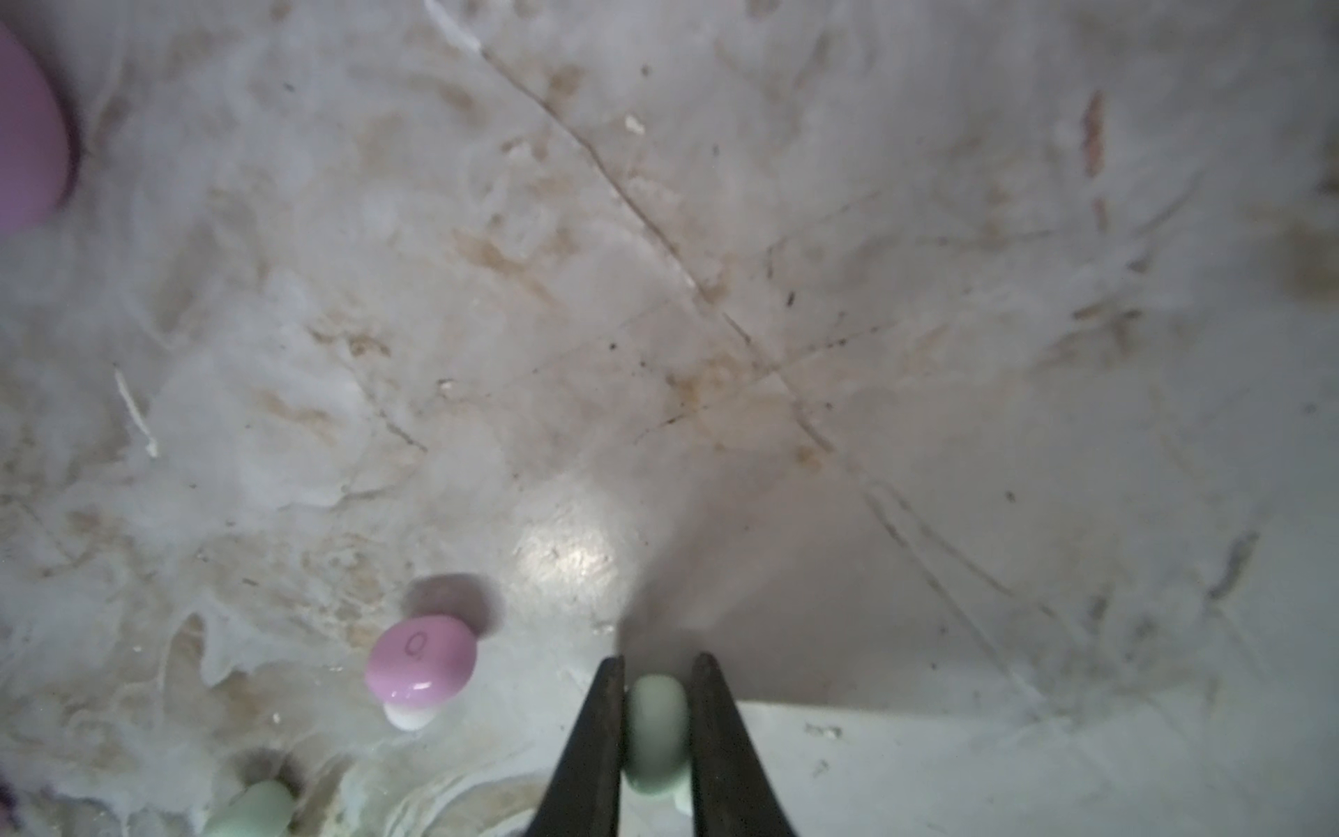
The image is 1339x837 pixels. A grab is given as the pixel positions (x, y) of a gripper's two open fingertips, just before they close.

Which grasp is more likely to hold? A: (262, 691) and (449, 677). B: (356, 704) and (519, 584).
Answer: B

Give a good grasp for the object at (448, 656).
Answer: [[354, 588], [510, 710]]

